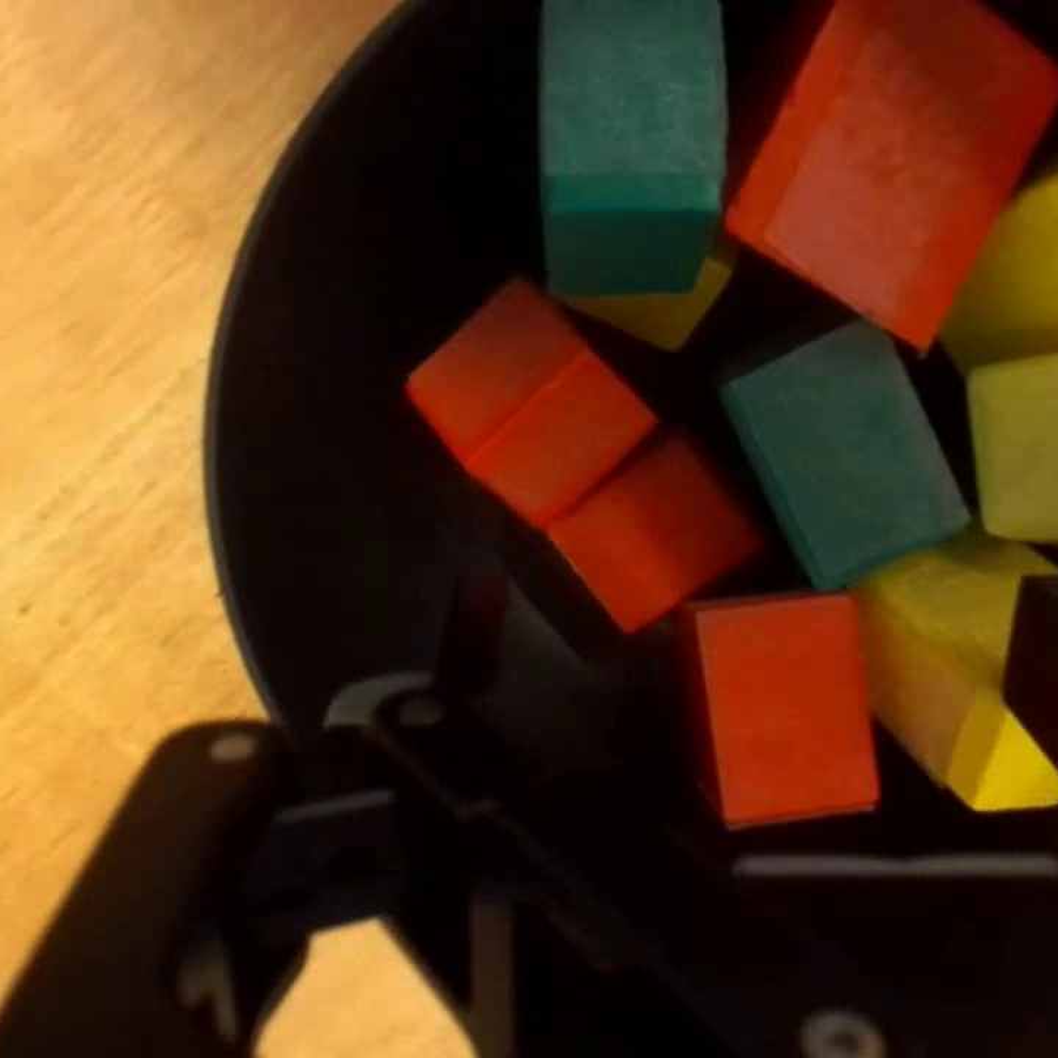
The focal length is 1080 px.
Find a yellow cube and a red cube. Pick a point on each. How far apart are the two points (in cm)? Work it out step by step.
Yellow cube: at (935, 647), depth ≈ 17.1 cm
Red cube: at (786, 710), depth ≈ 17.9 cm
Offset across the image ≈ 2.5 cm
Depth offset = 17.9 - 17.1 = 0.8 cm
Total distance = sqrt(offset across the image^2 + depth offset^2) = sqrt(2.5^2 + 0.8^2) = 2.6 cm
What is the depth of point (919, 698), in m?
0.177
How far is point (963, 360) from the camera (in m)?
0.190
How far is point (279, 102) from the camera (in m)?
0.201
